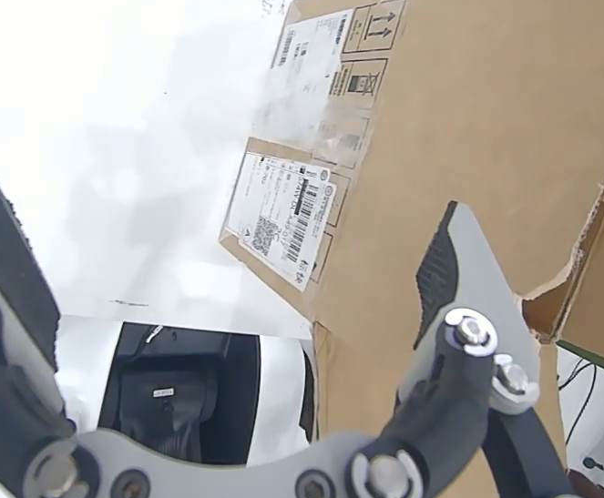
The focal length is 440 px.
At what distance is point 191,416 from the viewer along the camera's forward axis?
0.906 m

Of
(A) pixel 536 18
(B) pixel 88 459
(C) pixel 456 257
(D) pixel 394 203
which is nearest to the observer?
(B) pixel 88 459

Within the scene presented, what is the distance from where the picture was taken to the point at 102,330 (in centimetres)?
37.8

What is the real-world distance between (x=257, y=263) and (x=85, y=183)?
6.08 inches

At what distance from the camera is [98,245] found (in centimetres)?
35.2

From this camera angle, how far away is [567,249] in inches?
6.90

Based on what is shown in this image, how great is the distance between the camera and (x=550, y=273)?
179mm

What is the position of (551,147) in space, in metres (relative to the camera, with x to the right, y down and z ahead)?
(0.097, -0.040, 0.181)

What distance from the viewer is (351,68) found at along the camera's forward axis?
10.98 inches

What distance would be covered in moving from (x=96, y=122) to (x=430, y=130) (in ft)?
0.817

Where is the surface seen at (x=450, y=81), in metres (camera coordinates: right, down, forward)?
(0.073, -0.082, 0.217)

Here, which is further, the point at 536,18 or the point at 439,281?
the point at 536,18

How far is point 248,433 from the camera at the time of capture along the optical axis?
2.884ft

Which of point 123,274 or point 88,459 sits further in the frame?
point 123,274

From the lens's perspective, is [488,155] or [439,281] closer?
[439,281]

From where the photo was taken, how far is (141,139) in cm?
34.3

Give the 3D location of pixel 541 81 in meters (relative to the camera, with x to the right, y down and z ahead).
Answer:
(0.098, -0.069, 0.185)

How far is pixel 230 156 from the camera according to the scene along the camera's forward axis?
0.392 m

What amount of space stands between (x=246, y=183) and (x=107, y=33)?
0.560ft

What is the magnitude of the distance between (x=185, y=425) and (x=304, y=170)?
75.5 cm

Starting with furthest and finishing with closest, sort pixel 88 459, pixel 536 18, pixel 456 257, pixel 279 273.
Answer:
1. pixel 279 273
2. pixel 536 18
3. pixel 456 257
4. pixel 88 459

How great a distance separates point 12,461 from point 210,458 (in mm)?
945
